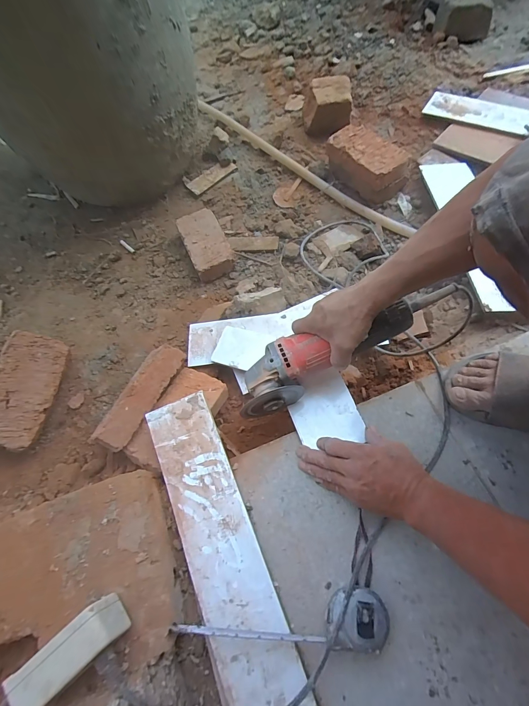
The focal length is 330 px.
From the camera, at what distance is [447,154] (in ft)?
2.810

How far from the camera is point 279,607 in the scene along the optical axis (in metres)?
0.398

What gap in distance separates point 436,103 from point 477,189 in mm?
863

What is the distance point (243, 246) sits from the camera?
0.797m

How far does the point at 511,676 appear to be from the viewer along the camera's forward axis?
0.360 metres

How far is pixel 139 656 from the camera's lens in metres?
0.367

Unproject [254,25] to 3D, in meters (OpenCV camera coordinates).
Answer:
(-0.036, -1.220, 1.240)

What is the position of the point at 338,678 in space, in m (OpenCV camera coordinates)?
(0.084, 0.366, 0.374)

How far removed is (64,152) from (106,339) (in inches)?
16.13

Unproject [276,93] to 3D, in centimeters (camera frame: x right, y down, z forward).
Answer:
(3.9, -82.8, 106.2)

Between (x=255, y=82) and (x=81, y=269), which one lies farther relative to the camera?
(x=255, y=82)

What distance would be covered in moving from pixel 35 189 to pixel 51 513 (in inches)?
37.26

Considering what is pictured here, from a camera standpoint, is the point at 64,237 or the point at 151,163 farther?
the point at 64,237

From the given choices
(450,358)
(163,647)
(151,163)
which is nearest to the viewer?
(163,647)

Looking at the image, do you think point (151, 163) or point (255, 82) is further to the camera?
point (255, 82)

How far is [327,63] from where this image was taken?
43.61 inches

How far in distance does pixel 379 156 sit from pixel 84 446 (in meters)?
0.878

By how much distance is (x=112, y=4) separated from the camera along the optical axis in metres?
0.547

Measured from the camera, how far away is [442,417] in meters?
0.481

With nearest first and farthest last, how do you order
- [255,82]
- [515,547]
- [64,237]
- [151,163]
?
1. [515,547]
2. [151,163]
3. [64,237]
4. [255,82]

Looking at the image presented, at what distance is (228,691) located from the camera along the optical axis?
366 millimetres

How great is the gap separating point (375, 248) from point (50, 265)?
30.99 inches

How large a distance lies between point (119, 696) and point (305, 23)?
5.928ft
